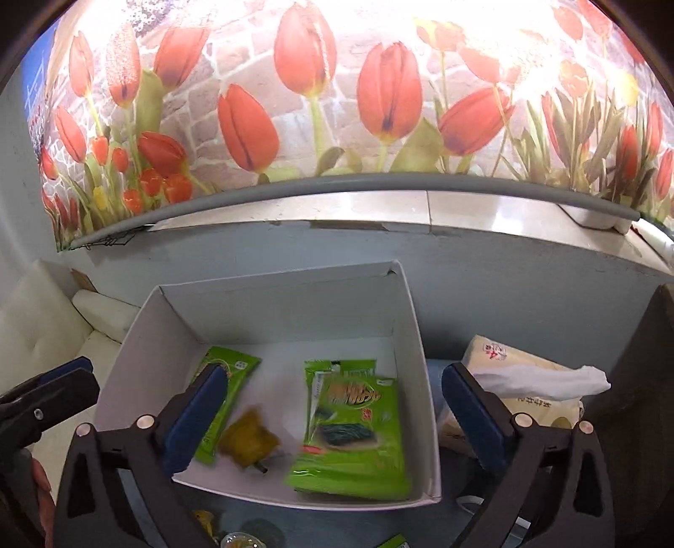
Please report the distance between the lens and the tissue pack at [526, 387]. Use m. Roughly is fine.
Approximately 0.13 m

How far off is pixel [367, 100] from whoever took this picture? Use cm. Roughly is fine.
Approximately 18 cm

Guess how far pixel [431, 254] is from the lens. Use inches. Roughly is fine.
Approximately 11 in

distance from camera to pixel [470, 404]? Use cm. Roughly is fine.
Approximately 8 cm

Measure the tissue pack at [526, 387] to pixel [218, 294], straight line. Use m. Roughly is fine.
Approximately 0.30 m

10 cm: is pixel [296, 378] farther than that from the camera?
Yep

